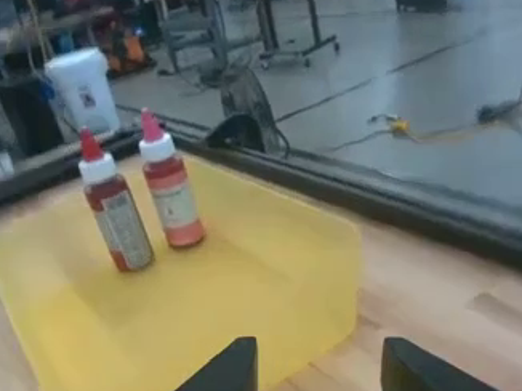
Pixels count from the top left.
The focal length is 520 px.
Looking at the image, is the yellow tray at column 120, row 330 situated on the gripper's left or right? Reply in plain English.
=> Should be left.
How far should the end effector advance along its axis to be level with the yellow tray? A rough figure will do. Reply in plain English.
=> 0.24m or so.
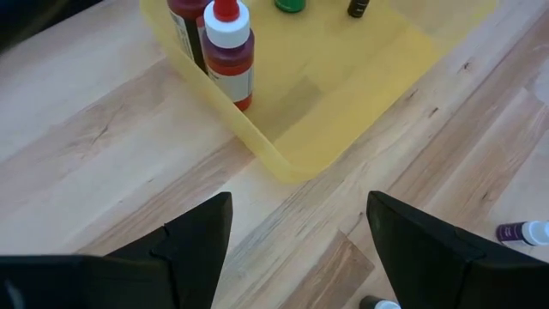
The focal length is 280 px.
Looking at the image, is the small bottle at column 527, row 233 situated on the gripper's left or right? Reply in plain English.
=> Should be right.
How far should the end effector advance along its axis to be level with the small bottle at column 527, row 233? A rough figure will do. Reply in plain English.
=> 0.09m or so.
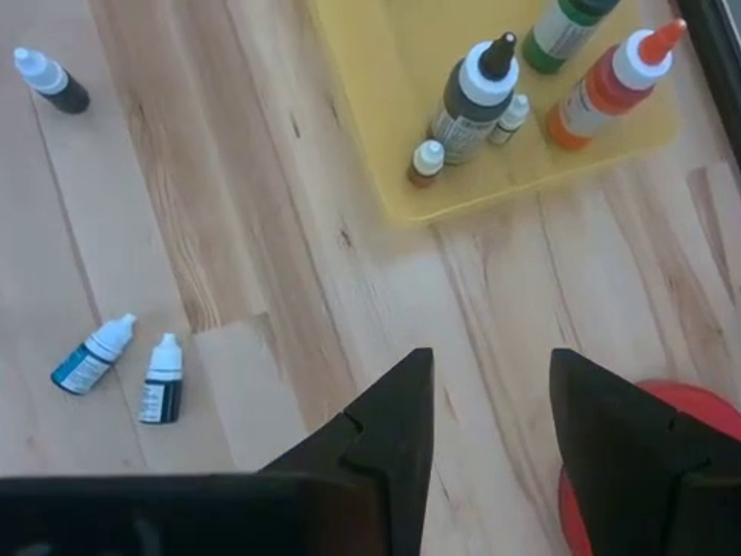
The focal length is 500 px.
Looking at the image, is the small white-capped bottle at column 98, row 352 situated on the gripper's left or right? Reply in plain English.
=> Should be left.
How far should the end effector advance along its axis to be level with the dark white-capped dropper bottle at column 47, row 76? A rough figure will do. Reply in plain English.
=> 0.18m or so.
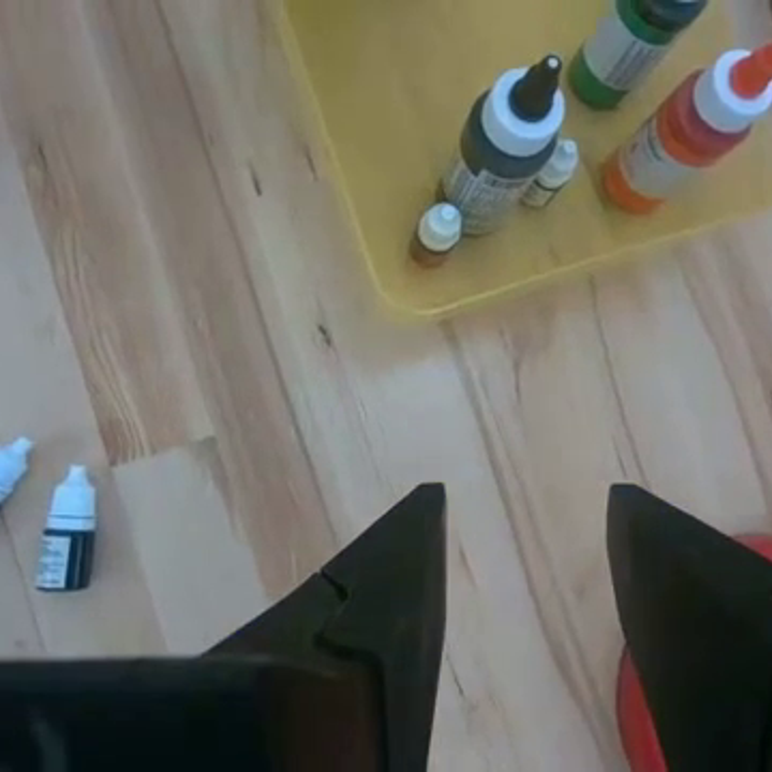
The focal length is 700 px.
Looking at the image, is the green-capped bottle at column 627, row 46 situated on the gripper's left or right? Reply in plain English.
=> Should be right.
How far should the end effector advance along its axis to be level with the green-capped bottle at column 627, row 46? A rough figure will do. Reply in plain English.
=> 0.25m or so.
